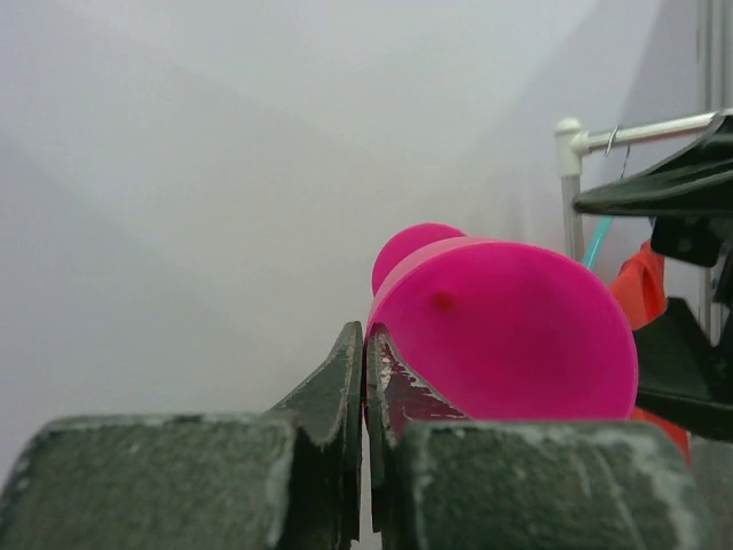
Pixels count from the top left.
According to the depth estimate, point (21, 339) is 437 millimeters from the camera.
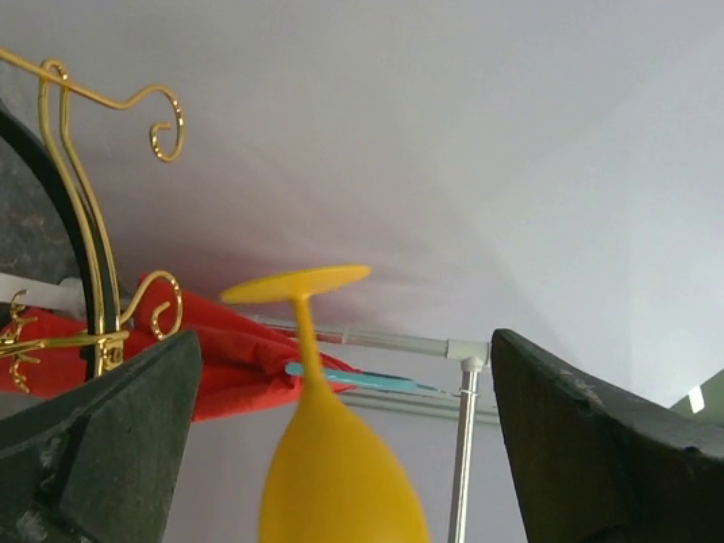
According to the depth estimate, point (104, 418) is 91 millimeters from the camera.
